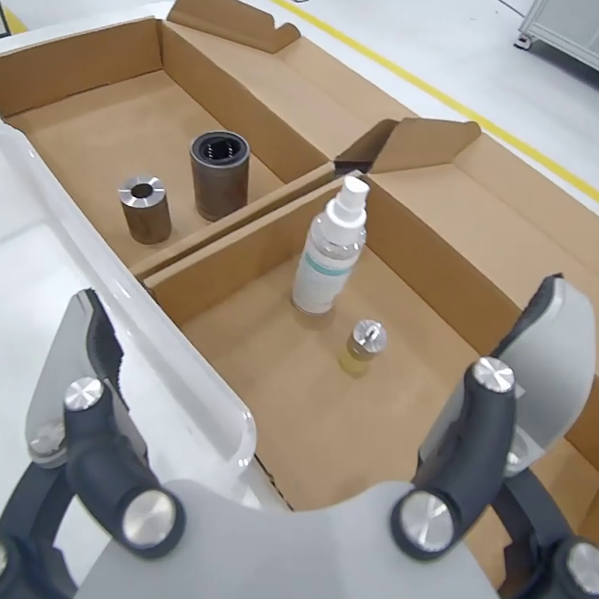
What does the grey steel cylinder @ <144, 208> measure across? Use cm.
3.7cm
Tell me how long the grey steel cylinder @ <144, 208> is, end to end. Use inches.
2.4in
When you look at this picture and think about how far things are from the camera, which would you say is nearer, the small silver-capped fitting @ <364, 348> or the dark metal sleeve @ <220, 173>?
the small silver-capped fitting
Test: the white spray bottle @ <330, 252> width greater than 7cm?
no
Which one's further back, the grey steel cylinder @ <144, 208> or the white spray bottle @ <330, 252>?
the grey steel cylinder
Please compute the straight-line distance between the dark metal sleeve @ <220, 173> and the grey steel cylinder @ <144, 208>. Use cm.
6.8cm
